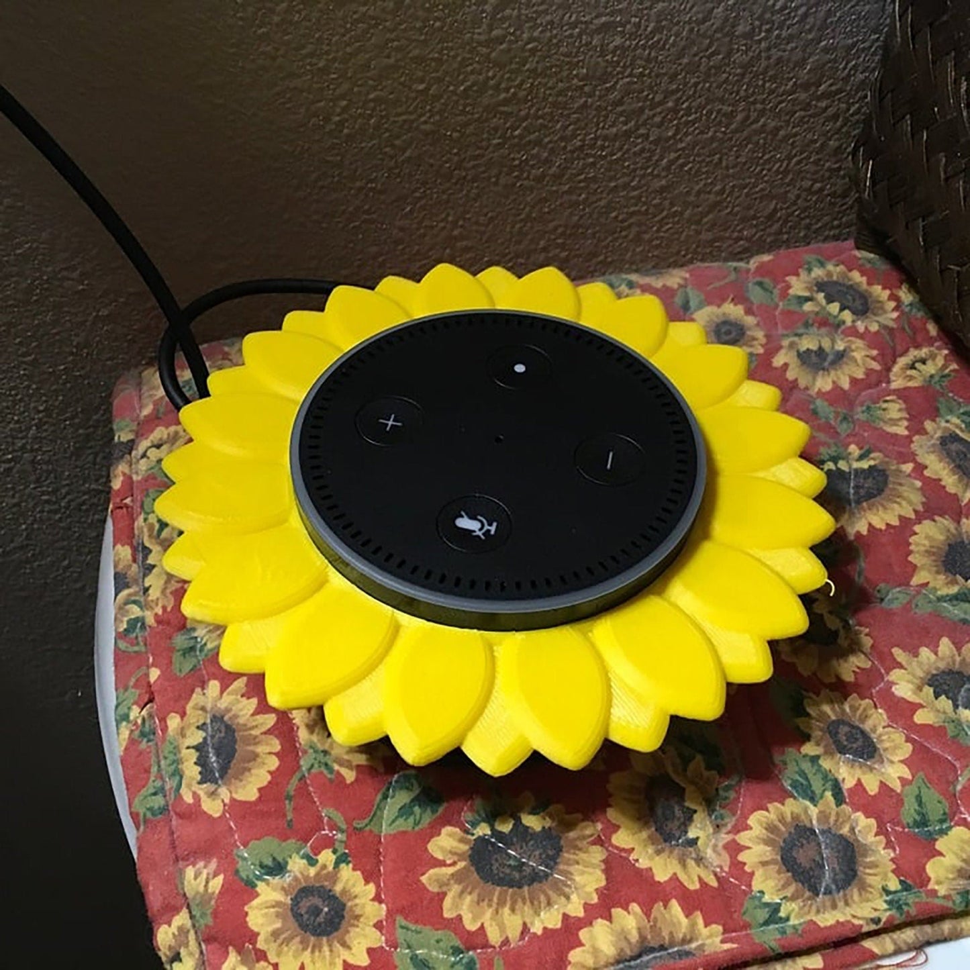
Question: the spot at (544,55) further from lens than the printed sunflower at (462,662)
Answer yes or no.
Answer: Yes

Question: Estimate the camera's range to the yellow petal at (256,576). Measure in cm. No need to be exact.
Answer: 35 centimeters

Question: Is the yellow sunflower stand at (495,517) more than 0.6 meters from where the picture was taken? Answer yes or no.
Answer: No

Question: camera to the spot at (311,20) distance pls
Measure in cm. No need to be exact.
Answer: 42 centimeters

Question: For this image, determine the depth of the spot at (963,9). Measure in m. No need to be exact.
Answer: 0.41 meters

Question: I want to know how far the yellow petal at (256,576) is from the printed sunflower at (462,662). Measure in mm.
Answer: 47 millimeters

